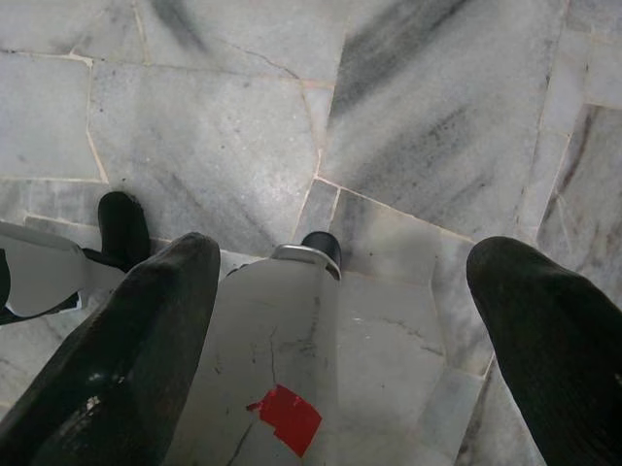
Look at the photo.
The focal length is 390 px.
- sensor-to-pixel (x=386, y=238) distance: 24.8 inches
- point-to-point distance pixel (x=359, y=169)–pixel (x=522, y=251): 21.5 inches
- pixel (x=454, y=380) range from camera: 25.5 inches
